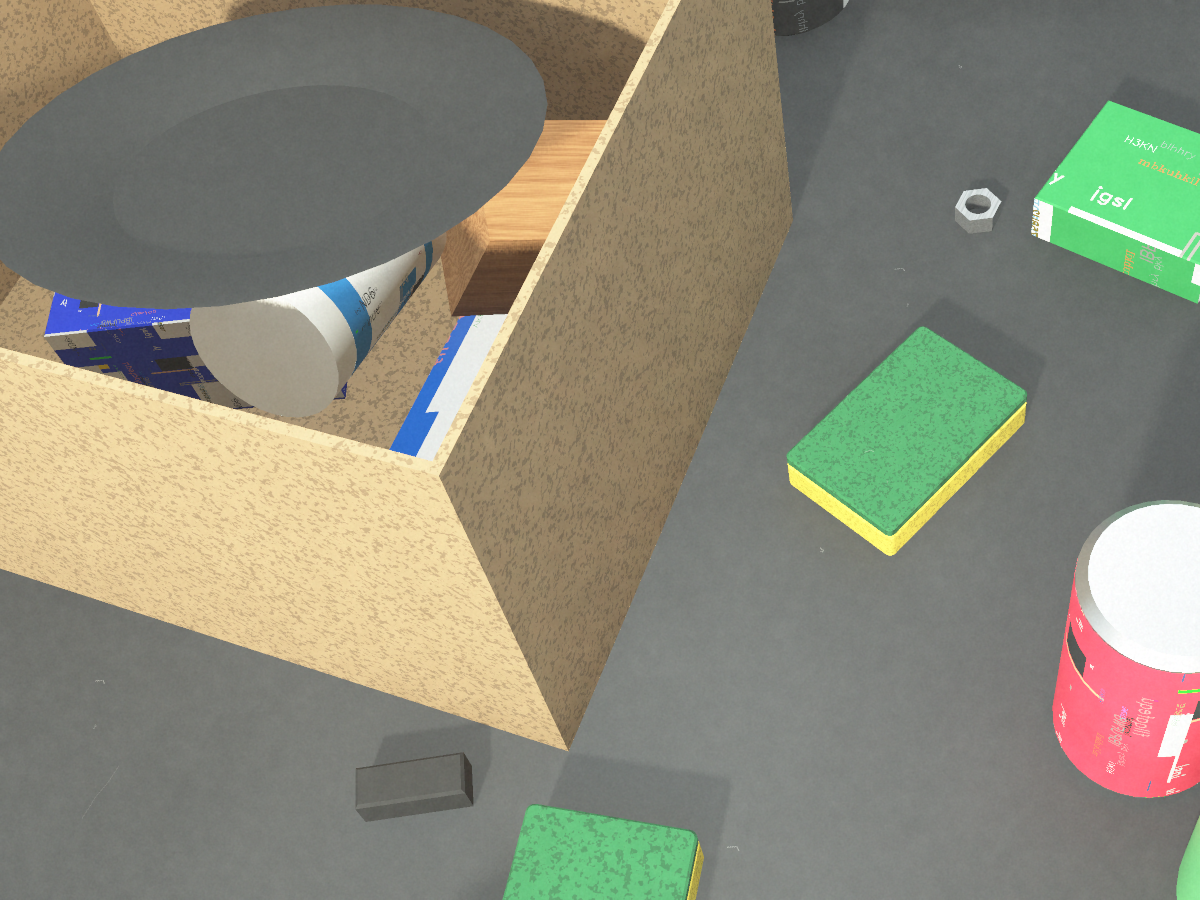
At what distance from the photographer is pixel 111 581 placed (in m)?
0.722

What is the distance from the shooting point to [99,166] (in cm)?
66.7

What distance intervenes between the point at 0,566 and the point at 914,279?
463 mm

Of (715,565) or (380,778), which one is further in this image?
(715,565)

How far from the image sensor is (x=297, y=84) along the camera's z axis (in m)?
0.707

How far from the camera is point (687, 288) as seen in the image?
2.225 feet

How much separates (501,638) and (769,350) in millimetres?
244

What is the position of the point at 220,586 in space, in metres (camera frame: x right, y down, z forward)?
(-0.158, 0.057, 0.668)

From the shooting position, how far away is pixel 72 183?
2.148 feet

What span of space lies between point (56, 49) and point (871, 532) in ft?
1.669

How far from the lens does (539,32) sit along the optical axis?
76.0cm

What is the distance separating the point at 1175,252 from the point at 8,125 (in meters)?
0.588

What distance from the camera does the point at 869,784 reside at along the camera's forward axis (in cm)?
64.5

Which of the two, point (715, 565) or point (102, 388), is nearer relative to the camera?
point (102, 388)

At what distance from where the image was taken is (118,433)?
566 mm

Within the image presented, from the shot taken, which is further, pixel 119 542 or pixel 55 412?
pixel 119 542

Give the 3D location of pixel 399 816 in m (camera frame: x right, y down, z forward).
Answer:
(-0.084, 0.153, 0.669)
